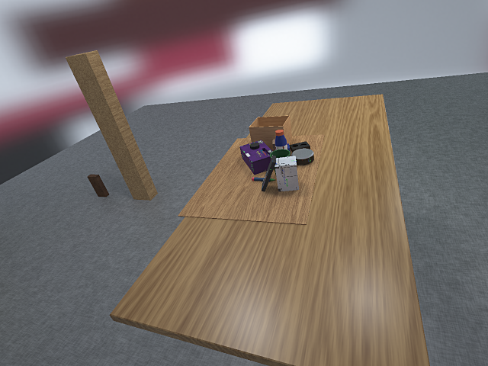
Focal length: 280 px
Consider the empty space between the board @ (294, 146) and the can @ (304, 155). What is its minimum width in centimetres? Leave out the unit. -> 4.1
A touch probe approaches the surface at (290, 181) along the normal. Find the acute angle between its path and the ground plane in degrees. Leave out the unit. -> 0
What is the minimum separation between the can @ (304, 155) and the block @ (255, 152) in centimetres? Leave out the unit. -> 6.0
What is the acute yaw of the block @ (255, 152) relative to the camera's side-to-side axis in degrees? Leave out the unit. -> 73
